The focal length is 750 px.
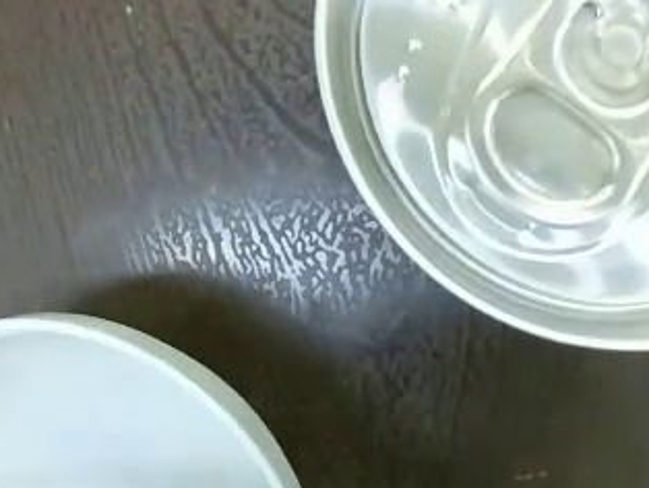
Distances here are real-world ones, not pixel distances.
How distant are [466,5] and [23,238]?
12.9 cm

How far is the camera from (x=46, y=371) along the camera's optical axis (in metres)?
0.161

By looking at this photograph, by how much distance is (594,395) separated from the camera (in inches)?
7.04

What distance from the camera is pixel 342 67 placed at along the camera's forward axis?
0.169 metres

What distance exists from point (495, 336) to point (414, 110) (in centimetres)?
5.8

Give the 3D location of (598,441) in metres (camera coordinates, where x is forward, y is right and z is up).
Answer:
(0.179, 0.071, -0.049)

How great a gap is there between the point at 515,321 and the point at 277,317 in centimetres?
6.0

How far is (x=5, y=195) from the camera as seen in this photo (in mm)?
194

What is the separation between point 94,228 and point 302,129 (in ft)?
0.199

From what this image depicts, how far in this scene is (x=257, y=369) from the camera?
0.620 ft

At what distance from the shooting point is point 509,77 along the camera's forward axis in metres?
0.166

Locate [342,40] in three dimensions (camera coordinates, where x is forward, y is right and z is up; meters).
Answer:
(0.168, 0.004, 0.047)

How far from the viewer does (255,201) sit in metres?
0.186

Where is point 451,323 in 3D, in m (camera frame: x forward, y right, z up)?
(0.182, 0.031, -0.019)

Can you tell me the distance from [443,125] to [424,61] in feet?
0.050

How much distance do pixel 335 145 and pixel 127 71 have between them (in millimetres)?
58

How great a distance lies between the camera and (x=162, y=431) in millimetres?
163

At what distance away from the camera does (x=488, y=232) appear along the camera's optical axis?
0.168m
